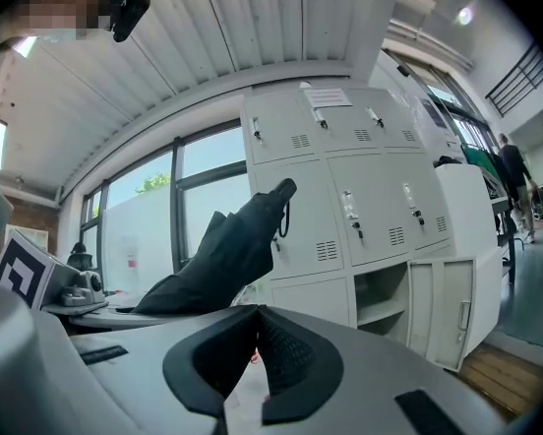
Prompt: how far away is the umbrella at (x=224, y=259) from the camera in this shot
In inches, please. Number only.
Response: 5.0

Prompt: Who's closer to the camera, the spot at (x=372, y=227) or the spot at (x=127, y=246)?
Response: spot at (x=372, y=227)

Prompt: As seen in the photo, which lies farther from the camera: the spot at (x=130, y=232) or the spot at (x=158, y=295)?
Response: spot at (x=130, y=232)

Prompt: Of the spot at (x=160, y=171) and the spot at (x=267, y=238), which one is farther from the camera?
Response: spot at (x=160, y=171)

